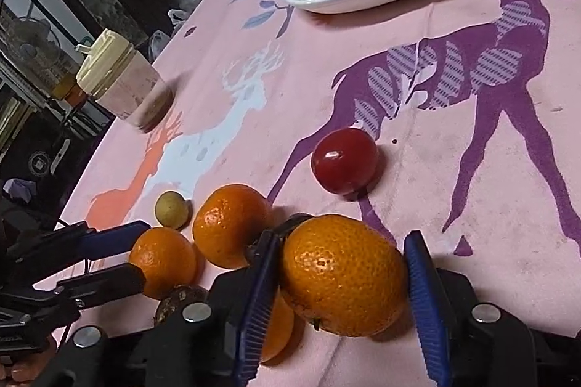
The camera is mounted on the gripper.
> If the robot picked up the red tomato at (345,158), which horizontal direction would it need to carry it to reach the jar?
left
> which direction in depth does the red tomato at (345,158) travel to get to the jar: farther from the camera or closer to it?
farther
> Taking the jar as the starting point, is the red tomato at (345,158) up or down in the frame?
down
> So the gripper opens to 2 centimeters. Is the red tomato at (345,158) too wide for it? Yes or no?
yes
